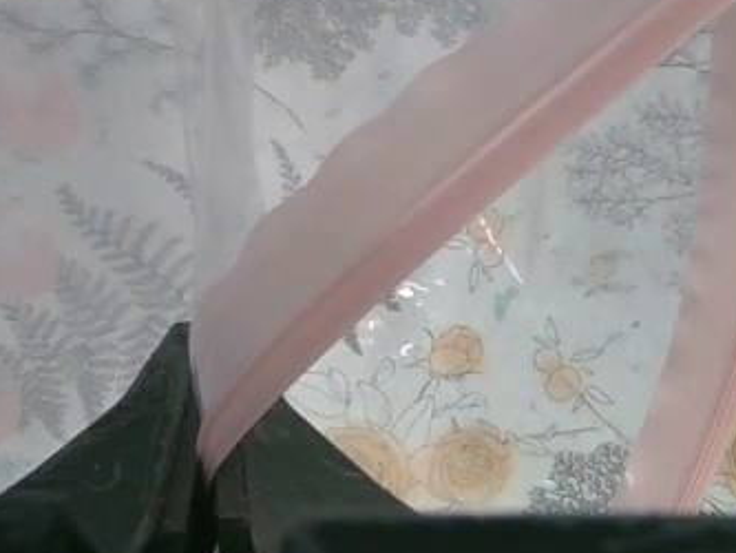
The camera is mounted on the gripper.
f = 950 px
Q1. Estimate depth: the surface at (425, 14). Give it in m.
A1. 0.320 metres.

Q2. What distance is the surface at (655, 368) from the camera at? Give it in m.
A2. The surface at (655, 368) sits about 0.345 metres away.

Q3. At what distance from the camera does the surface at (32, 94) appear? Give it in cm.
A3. Close to 29.9 centimetres.

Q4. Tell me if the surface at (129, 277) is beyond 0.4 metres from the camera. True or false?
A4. False.

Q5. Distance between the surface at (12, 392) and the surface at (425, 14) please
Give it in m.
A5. Looks like 0.188 metres.

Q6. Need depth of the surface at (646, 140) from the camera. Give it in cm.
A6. It's 33.8 centimetres away.

